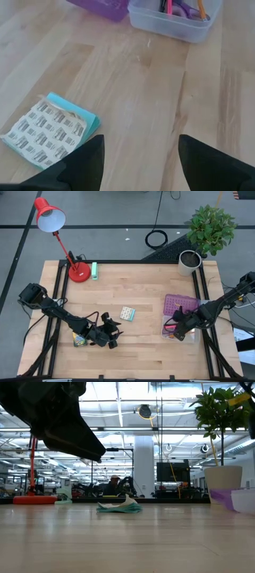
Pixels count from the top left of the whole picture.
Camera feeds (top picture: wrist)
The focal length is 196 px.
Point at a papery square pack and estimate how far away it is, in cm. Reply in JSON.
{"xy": [48, 129], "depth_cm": 20.9}
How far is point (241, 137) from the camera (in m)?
0.21
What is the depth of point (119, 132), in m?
0.22
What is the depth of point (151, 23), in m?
0.31
